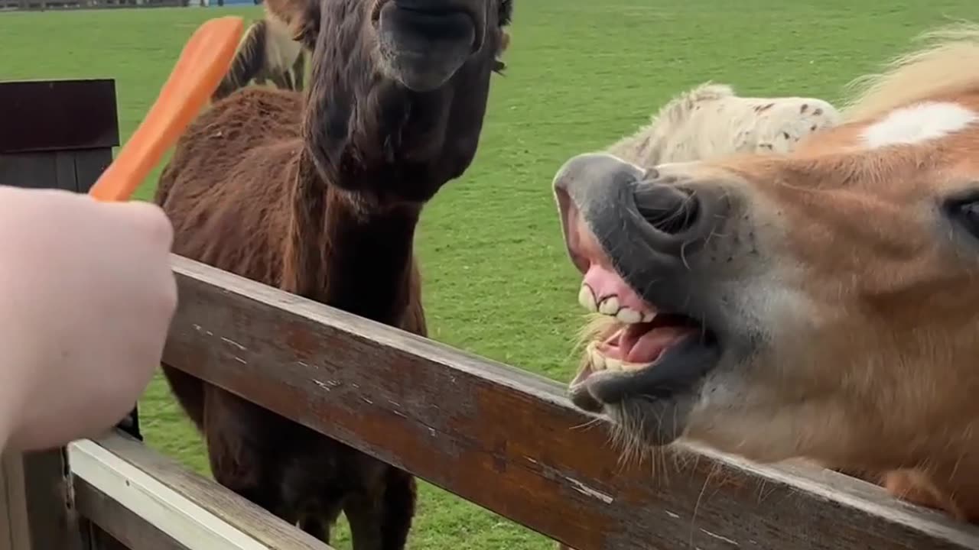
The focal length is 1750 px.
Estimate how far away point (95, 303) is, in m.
0.880
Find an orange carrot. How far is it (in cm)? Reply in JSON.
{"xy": [174, 106], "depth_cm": 101.2}
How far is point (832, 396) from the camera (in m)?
1.052
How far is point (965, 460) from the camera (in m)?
1.076
